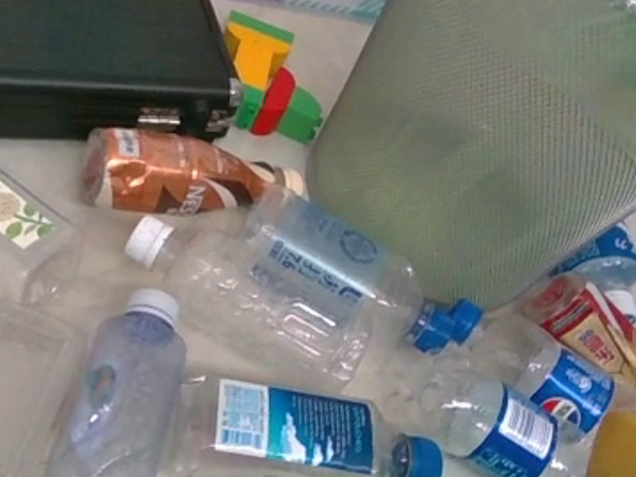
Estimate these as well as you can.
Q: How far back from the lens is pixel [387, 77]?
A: 46.4 centimetres
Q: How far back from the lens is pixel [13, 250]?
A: 37.0 centimetres
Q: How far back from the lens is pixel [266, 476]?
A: 39.0 centimetres
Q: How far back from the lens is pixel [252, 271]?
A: 43.9 centimetres
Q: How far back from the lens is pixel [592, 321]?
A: 53.1 centimetres
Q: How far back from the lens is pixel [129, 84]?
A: 47.8 centimetres
